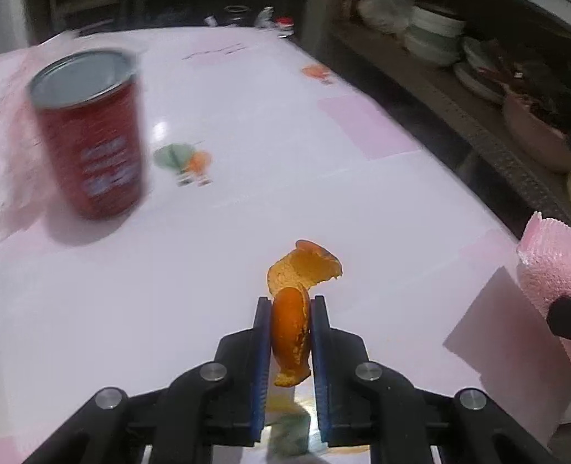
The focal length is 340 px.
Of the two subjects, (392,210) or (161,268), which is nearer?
(161,268)

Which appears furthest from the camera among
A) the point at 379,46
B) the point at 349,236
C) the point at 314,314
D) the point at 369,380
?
the point at 379,46

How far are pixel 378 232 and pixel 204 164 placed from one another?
13.0 centimetres

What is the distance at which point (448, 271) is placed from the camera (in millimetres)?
206

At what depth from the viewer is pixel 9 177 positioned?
0.525 feet

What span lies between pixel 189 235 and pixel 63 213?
9.0cm

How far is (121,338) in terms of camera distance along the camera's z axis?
14.9 centimetres

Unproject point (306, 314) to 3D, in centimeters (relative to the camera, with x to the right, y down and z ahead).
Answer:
(0.8, 3.1, 12.5)

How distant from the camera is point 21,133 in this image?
154mm

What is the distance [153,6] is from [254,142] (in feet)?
4.251

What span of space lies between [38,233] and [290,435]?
0.188m

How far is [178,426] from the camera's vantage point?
6.0 centimetres

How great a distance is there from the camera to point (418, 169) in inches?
10.72

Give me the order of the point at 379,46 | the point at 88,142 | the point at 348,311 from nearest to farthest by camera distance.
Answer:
the point at 88,142 → the point at 348,311 → the point at 379,46

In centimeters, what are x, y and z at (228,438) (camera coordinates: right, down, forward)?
(-1.3, 4.7, 6.6)

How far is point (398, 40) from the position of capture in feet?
2.807

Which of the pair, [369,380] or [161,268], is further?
[161,268]

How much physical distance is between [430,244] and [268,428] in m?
0.157

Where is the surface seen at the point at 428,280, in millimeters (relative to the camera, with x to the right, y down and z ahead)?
(89, 30, 199)

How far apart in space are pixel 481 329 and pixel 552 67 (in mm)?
921

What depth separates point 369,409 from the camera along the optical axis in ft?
0.230

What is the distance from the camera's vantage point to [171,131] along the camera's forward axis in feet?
0.844

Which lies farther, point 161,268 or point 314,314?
point 161,268
